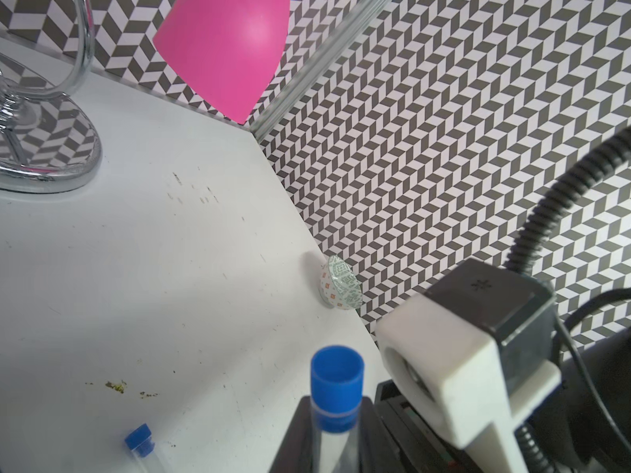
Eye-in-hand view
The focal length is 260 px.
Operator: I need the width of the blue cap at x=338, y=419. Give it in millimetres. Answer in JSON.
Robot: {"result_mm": 13}
